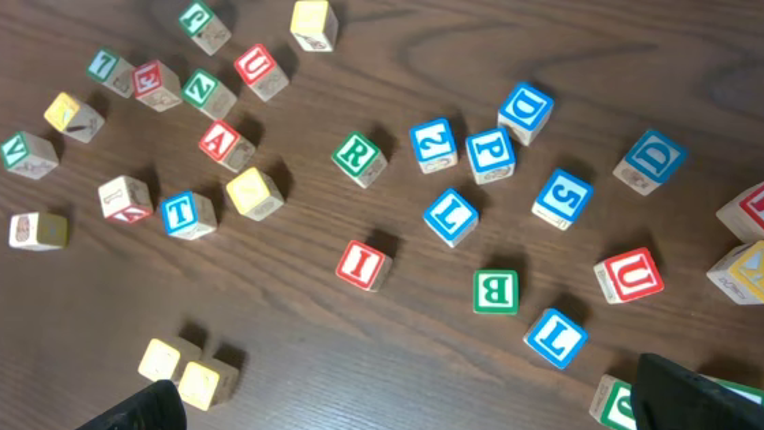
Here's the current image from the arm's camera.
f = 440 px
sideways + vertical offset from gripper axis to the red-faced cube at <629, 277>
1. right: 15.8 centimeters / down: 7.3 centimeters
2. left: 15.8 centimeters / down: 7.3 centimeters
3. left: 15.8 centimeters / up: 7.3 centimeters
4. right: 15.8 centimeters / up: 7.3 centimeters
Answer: 1
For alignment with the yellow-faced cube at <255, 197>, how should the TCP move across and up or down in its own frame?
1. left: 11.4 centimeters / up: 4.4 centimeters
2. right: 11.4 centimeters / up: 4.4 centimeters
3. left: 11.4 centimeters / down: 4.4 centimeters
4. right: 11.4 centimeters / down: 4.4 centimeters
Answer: 3
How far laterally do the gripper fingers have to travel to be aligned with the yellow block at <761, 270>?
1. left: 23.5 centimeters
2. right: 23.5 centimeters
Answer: 2
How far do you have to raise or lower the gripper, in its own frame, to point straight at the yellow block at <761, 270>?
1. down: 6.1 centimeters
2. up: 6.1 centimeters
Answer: 1
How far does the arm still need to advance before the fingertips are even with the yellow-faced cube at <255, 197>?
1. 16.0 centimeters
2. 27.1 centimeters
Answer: 2
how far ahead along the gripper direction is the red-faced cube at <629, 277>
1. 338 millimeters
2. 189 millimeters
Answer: 2
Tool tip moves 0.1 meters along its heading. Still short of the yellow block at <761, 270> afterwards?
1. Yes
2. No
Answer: 1
